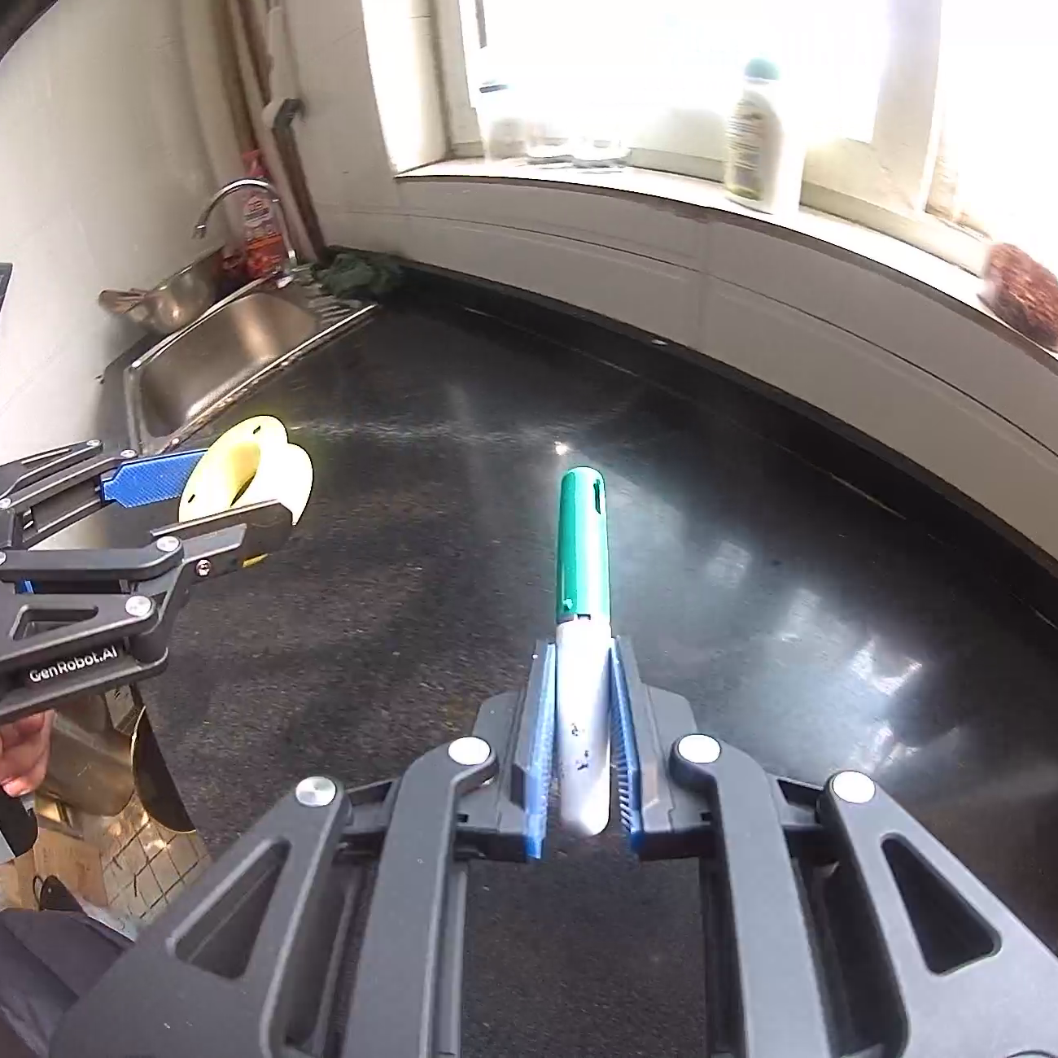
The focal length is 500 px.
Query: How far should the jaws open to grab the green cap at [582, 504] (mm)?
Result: Roughly 13 millimeters
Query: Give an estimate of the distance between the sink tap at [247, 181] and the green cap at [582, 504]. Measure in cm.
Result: Roughly 80.8 centimeters
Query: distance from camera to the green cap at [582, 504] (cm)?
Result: Roughly 14.1 centimeters
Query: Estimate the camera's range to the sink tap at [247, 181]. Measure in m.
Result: Roughly 0.482 meters
